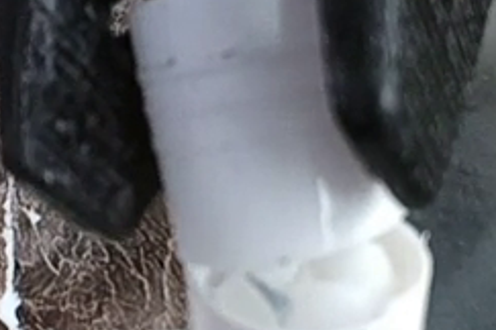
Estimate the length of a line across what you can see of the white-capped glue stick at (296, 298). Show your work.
Real size: about 2.0 cm
Edge pixels: (190, 315), (430, 279)
Apparent size = sqrt((430 - 190)^2 + (315 - 279)^2) = 243 px
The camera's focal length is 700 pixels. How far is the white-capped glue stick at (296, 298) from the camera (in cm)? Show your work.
Distance from the camera = focal length * real size / apparent size = 700 * 2.0 / 243 = 5.8 cm
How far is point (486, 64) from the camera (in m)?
0.660
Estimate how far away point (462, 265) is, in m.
0.467
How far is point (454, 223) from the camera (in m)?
0.492
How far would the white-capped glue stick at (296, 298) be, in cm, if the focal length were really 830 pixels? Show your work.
Distance from the camera = focal length * real size / apparent size = 830 * 2.0 / 243 = 6.8 cm
